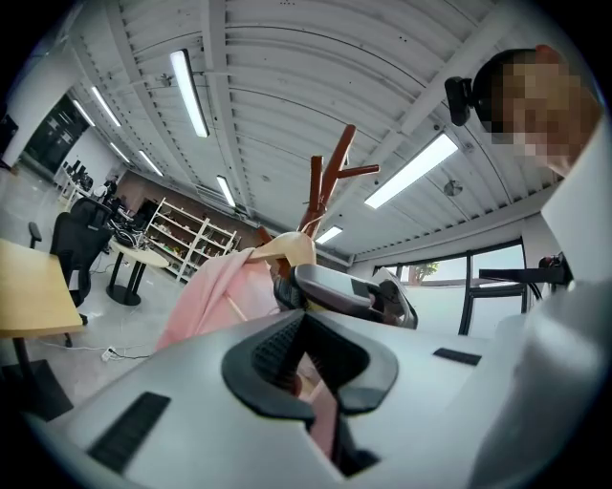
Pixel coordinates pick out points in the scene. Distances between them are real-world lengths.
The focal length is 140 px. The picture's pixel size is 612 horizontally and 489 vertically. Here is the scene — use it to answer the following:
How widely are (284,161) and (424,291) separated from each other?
3.412 m

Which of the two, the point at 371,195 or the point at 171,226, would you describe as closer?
the point at 371,195

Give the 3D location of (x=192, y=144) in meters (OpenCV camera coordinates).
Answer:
(-2.327, -1.996, 2.168)

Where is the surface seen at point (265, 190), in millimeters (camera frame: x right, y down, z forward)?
(-911, -1144, 3054)

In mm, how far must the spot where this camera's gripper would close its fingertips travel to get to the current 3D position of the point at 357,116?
1726

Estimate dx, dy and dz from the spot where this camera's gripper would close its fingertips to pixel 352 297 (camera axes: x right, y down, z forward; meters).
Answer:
(0.032, -0.005, 0.007)

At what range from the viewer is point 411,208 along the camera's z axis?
1981 millimetres

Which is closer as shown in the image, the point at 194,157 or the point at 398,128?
the point at 398,128

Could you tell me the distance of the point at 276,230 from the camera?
3998 millimetres

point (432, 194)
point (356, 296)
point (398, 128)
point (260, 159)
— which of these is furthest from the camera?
point (260, 159)

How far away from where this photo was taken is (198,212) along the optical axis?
12.137ft

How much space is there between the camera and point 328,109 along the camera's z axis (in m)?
1.155

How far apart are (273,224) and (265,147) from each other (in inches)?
95.80

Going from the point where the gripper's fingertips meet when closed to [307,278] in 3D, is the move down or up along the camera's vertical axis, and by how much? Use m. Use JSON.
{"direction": "up", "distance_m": 0.024}

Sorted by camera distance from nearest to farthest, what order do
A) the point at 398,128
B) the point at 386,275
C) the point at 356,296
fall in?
the point at 356,296
the point at 386,275
the point at 398,128

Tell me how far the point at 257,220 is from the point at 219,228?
1123 mm

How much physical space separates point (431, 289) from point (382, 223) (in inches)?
63.18

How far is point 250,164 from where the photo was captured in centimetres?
238.6

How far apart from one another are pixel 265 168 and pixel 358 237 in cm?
271.2

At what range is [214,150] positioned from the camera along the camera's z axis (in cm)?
221.3

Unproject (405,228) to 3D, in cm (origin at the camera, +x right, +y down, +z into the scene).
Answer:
(196.1, -25.6, 251.4)

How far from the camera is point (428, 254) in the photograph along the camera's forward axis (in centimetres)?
238.1

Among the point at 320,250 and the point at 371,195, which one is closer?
the point at 371,195

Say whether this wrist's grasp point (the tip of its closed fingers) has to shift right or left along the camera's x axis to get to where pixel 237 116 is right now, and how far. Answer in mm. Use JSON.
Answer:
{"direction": "left", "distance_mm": 935}

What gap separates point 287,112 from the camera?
1303 mm

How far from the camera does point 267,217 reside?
4232mm

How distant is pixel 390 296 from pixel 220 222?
4.569 metres
